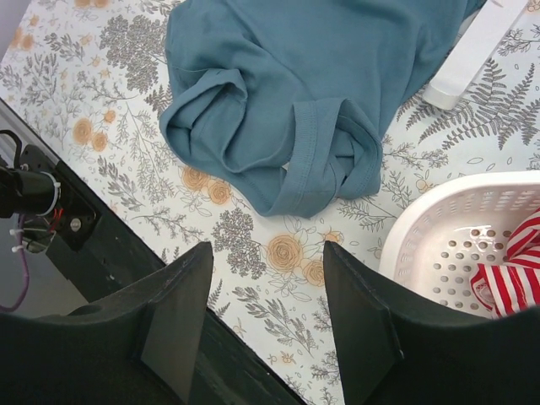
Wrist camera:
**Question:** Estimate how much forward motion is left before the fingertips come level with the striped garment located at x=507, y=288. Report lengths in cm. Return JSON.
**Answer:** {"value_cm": 2.1}

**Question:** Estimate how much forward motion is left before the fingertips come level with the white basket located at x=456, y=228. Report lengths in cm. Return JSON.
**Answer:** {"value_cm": 9.3}

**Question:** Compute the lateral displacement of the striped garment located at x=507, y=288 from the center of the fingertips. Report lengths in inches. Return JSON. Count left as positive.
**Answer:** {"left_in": -6.5}

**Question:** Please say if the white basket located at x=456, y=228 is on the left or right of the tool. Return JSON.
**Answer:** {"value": "right"}

